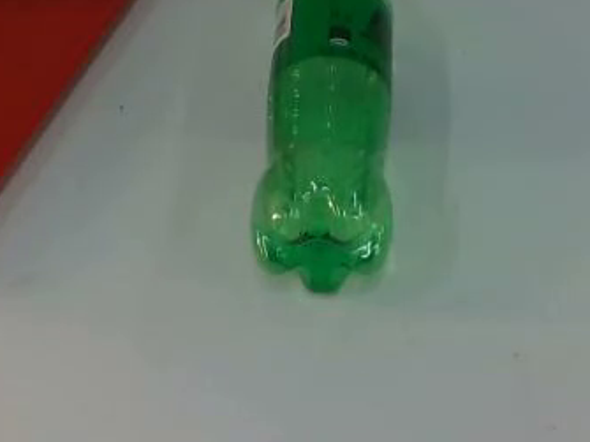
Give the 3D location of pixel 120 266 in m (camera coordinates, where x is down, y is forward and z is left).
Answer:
(0.021, 0.498, 0.080)

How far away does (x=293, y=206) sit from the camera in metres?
0.453

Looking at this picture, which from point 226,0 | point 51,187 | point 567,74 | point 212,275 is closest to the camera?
point 212,275

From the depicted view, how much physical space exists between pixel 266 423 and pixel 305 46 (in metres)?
0.178

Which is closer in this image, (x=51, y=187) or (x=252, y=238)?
(x=252, y=238)

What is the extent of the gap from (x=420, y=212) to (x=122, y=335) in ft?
0.496

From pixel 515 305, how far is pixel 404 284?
50 mm

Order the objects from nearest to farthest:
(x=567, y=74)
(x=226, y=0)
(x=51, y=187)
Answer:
(x=51, y=187), (x=567, y=74), (x=226, y=0)

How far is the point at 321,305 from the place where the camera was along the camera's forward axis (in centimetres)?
47.8

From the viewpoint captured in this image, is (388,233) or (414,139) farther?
(414,139)

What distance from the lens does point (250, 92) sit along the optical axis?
57.2cm

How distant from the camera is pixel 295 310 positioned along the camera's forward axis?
0.477 m

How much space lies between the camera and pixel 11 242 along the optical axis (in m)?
0.511

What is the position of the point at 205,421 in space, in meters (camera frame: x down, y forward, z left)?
(0.083, 0.442, 0.037)

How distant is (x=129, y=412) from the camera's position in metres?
0.446

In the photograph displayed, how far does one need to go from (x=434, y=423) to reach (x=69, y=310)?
16.9 cm

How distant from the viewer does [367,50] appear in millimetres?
506

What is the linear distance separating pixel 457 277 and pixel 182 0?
24.9cm

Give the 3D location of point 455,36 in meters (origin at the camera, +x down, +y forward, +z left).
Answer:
(-0.103, 0.596, -0.089)

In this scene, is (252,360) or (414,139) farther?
(414,139)

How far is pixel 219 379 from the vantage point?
0.455m

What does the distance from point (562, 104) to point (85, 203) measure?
249 mm

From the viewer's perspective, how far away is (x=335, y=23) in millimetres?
513
